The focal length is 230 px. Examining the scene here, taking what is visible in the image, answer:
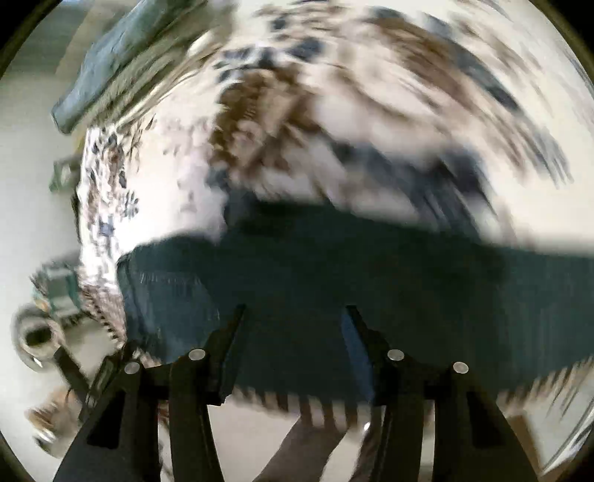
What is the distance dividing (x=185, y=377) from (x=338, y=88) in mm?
152

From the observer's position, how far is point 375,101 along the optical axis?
0.325 feet

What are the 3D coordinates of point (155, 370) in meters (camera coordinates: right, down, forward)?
(-0.053, 0.045, 0.069)

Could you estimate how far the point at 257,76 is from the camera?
11.5 centimetres

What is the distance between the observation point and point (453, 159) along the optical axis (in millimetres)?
91

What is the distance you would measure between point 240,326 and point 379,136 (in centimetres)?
11.5

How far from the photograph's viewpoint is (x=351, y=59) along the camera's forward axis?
97mm

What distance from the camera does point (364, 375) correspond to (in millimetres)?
76

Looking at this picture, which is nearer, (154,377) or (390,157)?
(154,377)

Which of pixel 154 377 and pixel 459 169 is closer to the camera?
pixel 154 377

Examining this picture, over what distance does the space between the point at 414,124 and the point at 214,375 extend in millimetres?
144

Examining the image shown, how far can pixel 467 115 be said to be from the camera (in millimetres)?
81

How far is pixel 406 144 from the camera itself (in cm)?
9.8

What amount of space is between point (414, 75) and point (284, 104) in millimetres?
80

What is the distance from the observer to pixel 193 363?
0.070 meters

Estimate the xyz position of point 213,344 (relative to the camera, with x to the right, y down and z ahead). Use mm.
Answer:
(-32, 37, 83)

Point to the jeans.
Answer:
[371,267]
